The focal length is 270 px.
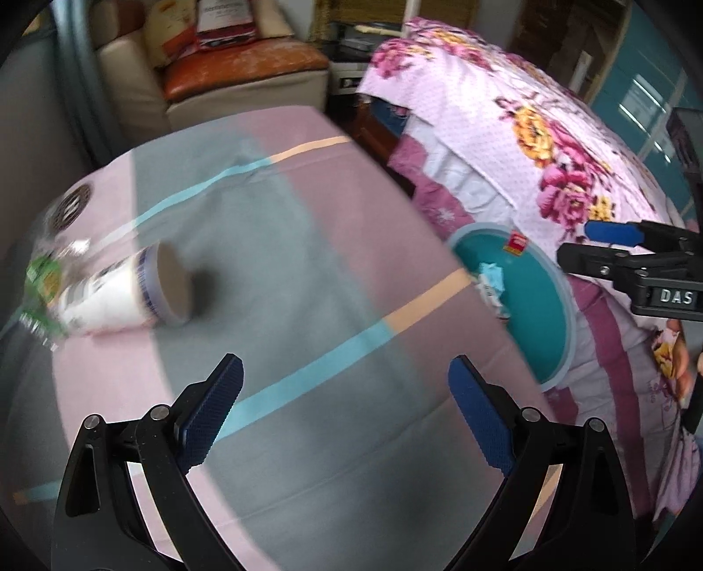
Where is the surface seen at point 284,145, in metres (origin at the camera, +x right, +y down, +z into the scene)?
(-0.066, -0.158, 0.269)

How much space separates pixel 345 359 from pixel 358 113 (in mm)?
880

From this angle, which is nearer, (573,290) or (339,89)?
(573,290)

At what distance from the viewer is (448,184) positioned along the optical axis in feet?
1.787

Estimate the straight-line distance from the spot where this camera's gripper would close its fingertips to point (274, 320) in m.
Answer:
0.066

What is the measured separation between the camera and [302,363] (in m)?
0.165

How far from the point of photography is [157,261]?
13.0 cm

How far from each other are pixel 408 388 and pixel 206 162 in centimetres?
29.0

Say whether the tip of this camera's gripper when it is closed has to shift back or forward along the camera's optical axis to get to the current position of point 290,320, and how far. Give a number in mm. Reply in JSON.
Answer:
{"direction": "forward", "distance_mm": 47}

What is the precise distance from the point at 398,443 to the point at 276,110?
0.405 metres

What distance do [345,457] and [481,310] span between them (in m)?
0.152

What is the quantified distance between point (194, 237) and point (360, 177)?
0.165 metres

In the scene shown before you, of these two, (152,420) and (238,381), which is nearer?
(152,420)

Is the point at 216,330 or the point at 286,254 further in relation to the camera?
the point at 286,254

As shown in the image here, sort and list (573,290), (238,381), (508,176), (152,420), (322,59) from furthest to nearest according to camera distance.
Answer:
1. (322,59)
2. (508,176)
3. (573,290)
4. (238,381)
5. (152,420)

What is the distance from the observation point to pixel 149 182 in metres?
0.225

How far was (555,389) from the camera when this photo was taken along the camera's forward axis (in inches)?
15.37

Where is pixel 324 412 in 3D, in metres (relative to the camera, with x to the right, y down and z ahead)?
(-0.012, 0.077, 0.152)

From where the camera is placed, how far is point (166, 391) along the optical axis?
0.468ft

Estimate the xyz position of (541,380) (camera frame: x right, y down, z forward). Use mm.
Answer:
(241, 115, 249)

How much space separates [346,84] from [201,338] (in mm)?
1451

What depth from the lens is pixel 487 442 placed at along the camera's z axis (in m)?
0.069

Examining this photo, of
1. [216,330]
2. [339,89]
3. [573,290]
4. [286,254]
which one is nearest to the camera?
[216,330]

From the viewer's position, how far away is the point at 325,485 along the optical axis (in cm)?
13.0

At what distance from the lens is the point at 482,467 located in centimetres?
14.0

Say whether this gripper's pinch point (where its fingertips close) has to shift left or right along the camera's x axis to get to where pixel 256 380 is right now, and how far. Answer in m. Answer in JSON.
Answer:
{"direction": "left", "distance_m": 0.055}

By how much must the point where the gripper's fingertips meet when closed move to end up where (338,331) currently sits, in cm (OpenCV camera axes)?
(-0.3, -0.4, 4.7)
